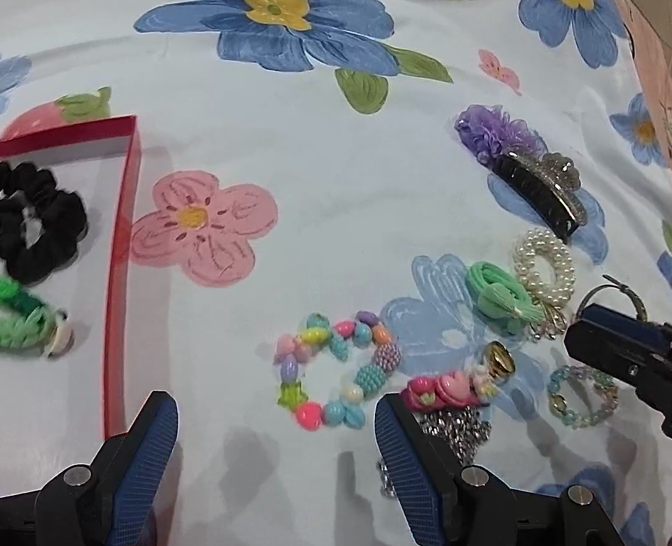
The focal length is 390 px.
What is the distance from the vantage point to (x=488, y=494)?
0.069 meters

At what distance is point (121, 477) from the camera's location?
0.218 ft

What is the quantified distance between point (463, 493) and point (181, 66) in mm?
313

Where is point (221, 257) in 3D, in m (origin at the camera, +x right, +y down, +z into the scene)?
(-0.057, -0.008, 0.187)

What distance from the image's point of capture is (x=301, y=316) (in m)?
0.181

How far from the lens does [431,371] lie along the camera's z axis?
185 millimetres

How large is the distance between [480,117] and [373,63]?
117 millimetres

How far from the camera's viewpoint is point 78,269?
161 millimetres

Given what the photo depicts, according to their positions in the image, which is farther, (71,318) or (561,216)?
(561,216)

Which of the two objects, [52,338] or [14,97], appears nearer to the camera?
[52,338]

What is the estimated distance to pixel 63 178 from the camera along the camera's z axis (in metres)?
0.188

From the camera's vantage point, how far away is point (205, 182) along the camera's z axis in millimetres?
209

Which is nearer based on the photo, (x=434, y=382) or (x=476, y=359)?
(x=434, y=382)

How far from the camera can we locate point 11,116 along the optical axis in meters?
0.197

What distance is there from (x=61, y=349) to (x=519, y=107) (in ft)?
1.693

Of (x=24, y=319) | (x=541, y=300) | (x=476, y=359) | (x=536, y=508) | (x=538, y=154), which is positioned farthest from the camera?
(x=538, y=154)

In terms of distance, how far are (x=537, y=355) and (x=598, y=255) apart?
6.00 inches

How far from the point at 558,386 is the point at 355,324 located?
0.451ft

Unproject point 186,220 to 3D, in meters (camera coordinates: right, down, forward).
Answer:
(-0.078, -0.029, 0.193)

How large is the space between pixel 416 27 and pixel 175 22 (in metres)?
0.291

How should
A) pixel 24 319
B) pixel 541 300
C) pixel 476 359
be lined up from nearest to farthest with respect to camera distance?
1. pixel 24 319
2. pixel 476 359
3. pixel 541 300

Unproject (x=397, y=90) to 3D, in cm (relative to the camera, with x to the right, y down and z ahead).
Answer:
(5.9, -16.3, 31.9)

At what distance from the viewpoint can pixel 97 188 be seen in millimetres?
189
